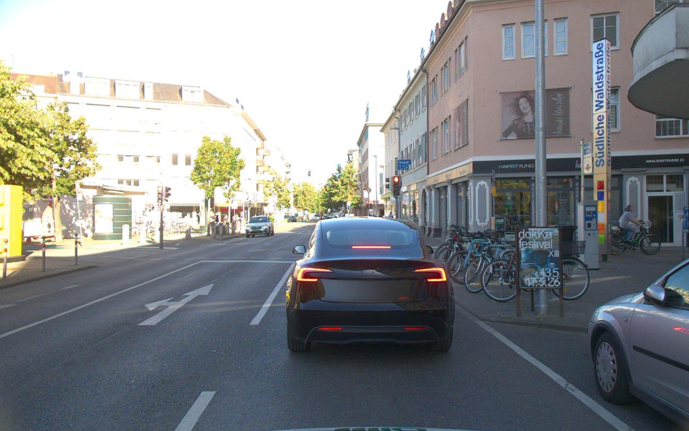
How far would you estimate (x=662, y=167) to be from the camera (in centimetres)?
2487

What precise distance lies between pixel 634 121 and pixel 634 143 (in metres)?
0.88

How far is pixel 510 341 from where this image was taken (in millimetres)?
6965

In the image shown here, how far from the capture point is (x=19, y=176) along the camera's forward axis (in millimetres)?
20990

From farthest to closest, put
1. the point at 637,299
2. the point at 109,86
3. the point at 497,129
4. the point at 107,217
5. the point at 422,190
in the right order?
the point at 109,86, the point at 422,190, the point at 107,217, the point at 497,129, the point at 637,299

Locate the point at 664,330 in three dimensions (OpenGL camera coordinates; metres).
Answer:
(2.19, -0.79, -4.05)

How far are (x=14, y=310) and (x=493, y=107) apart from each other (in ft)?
72.6

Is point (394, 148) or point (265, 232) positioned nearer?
point (265, 232)

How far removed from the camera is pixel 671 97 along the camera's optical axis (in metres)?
12.0

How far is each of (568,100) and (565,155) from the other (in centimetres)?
237

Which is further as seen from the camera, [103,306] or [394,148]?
[394,148]

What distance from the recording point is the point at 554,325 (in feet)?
26.1

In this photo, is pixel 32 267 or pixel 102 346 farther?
pixel 32 267

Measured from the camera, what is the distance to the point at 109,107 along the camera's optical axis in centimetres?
7802

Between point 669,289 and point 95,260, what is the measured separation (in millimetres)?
20698

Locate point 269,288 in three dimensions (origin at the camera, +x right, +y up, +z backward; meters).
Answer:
(-1.65, -1.50, -11.90)

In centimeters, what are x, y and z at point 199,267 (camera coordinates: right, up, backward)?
(-441, -156, -1701)

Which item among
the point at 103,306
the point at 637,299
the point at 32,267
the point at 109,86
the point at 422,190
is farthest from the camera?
the point at 109,86

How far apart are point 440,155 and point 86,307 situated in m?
28.1

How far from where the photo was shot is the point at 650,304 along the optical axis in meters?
4.35

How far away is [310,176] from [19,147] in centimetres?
4487

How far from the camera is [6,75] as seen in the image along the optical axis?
2160 cm

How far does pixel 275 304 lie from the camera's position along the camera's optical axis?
9.94 m
